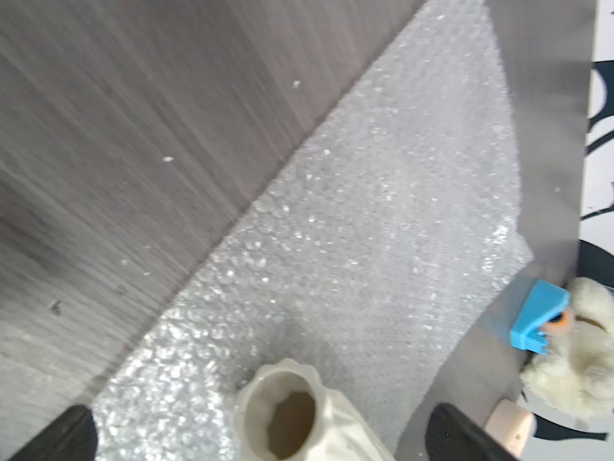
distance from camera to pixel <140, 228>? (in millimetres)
Its depth is about 128 mm.
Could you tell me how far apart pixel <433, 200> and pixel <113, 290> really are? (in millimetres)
It's about 236 mm.
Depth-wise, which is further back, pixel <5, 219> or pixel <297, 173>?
Pixel <297, 173> is farther.
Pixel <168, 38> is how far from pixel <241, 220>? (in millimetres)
I'd say 76 mm.
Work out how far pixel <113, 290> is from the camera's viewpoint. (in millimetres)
It's about 126 mm away.
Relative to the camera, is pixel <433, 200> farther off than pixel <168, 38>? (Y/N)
Y
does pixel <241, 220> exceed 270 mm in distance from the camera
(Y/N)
N
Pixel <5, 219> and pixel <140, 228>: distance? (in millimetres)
Straight line: 44 mm.
